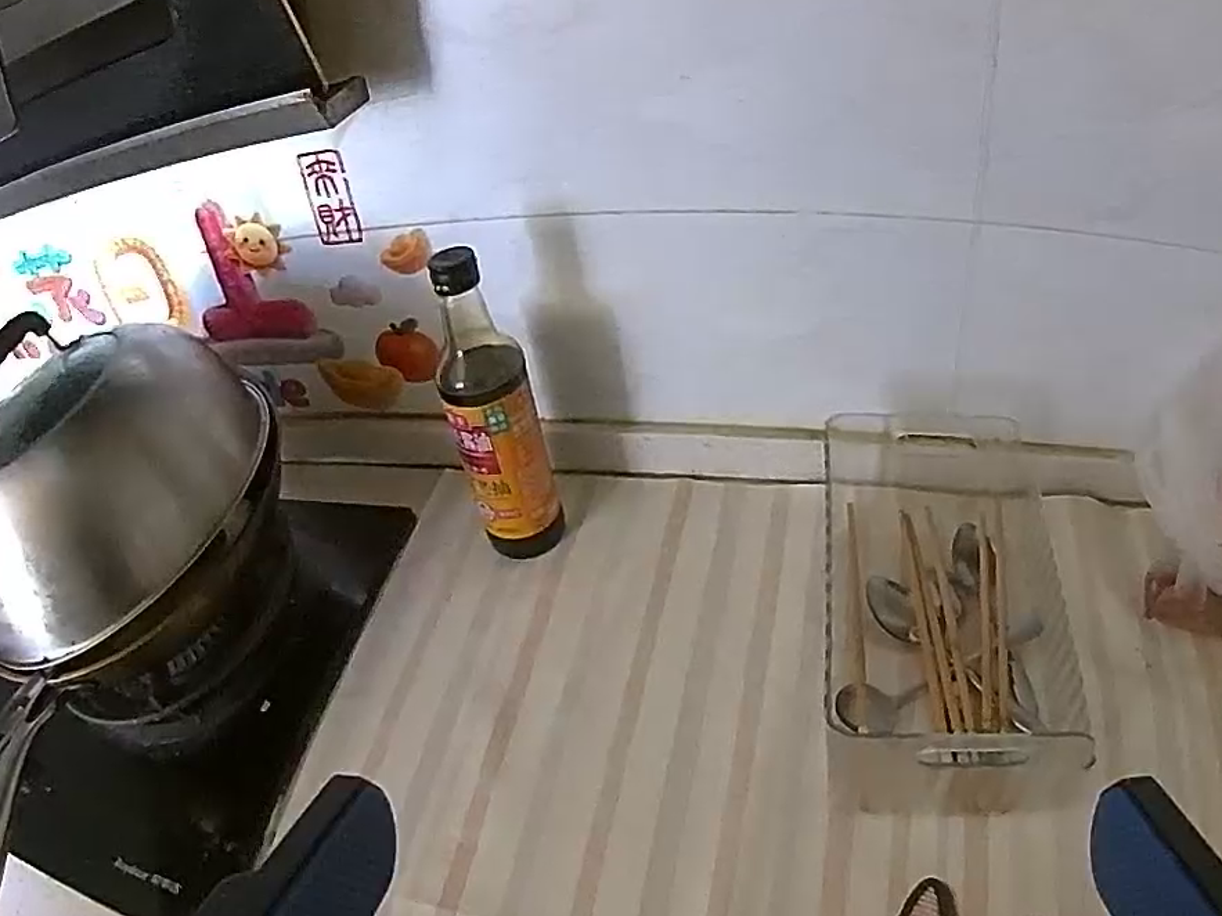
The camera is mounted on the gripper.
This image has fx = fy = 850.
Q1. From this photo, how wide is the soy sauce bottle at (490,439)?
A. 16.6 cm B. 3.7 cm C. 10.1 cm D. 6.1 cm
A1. D. 6.1 cm

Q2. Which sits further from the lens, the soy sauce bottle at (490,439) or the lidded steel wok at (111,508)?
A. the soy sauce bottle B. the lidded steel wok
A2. A. the soy sauce bottle

